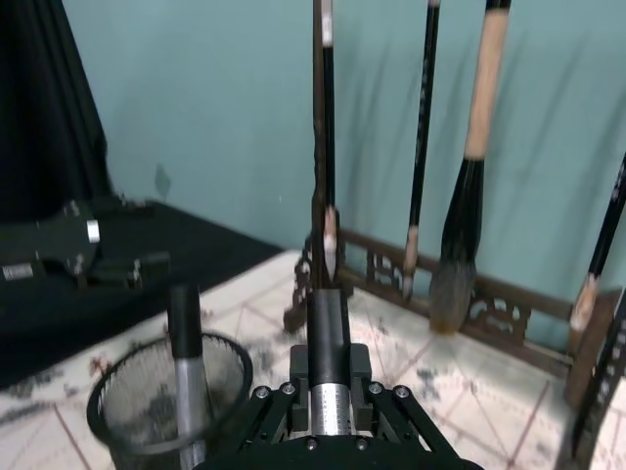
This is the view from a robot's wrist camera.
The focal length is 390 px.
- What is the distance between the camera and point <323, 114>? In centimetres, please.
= 32.5
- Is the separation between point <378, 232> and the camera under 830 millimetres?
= Yes
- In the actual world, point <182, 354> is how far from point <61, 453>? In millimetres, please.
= 145
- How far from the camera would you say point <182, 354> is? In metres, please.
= 0.236
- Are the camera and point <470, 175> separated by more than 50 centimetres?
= No
